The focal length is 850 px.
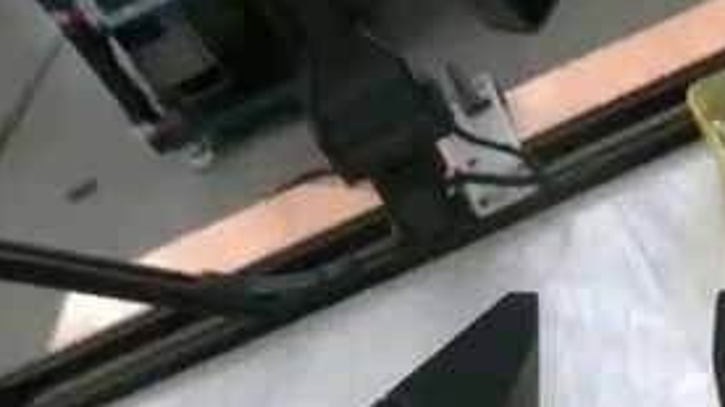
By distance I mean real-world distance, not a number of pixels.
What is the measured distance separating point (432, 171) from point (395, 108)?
7.1 cm

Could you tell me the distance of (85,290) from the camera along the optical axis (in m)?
0.636

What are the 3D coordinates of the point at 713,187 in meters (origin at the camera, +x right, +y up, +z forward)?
(0.242, 0.010, 0.555)

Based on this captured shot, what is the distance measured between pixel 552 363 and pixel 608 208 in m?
0.139

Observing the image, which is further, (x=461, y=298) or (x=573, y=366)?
(x=461, y=298)

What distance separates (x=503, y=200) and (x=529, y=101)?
147mm

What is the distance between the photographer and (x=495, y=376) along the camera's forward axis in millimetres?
79

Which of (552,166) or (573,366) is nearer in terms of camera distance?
(573,366)

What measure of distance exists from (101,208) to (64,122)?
89.5 cm

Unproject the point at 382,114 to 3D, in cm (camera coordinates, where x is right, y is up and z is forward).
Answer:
(1.5, 5.9, 57.0)

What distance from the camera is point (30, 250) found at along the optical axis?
2.046 feet

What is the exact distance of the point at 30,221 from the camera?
3.080 m

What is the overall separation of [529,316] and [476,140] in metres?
0.567

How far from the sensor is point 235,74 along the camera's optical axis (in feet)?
9.959

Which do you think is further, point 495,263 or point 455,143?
point 455,143

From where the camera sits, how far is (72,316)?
0.819 metres

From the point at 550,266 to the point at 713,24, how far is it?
28.7 cm

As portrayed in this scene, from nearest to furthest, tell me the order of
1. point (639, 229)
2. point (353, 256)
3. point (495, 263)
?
point (639, 229) < point (495, 263) < point (353, 256)

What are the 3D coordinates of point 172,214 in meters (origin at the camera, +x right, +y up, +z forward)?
(-0.542, -0.030, 2.689)

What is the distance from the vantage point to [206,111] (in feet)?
9.711

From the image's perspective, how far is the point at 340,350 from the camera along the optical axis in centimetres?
61.4

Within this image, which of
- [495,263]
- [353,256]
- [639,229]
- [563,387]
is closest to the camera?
[563,387]

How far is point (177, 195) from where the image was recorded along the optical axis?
2.769 metres
